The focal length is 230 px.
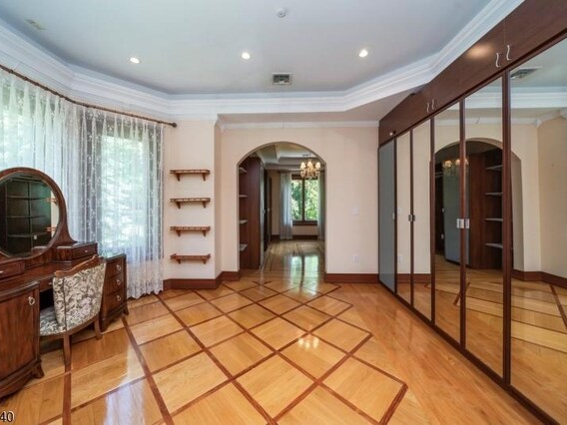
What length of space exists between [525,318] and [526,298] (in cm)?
14

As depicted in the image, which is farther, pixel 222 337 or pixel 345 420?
pixel 222 337

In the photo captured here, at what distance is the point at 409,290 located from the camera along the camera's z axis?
299cm

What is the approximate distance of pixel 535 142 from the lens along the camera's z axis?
1534 mm

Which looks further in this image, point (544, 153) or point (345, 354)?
point (345, 354)

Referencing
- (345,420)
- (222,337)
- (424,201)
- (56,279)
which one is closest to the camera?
(345,420)

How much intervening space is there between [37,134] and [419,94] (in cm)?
410

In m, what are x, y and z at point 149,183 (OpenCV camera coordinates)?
(-1.91, -0.42, 3.27)

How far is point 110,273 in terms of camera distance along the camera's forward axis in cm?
250

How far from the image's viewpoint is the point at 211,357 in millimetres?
2002

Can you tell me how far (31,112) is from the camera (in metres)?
2.25

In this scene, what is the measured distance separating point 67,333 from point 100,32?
273 centimetres

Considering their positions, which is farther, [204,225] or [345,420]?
[204,225]

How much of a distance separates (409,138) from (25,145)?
4.16 meters

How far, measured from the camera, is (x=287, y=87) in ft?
10.6

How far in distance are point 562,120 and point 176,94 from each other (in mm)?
3986

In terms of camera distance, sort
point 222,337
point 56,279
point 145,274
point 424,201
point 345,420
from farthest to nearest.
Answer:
point 145,274 → point 424,201 → point 222,337 → point 56,279 → point 345,420

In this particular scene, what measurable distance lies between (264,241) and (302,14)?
5.02m

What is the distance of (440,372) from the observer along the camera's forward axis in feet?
6.10

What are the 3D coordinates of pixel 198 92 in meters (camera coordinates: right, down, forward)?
(-1.24, -1.74, 3.35)

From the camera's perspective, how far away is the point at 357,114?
11.7ft

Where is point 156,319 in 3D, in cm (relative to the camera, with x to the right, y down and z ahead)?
(-148, 125, 267)

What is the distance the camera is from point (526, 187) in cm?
159
